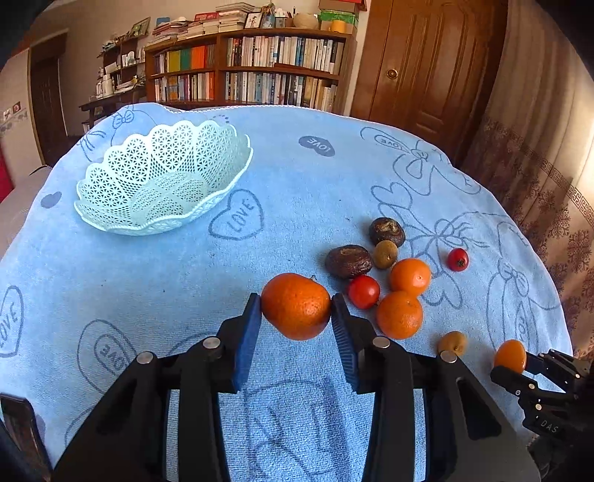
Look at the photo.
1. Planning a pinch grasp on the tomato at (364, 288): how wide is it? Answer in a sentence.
The width of the tomato at (364, 288) is 2.6 cm.
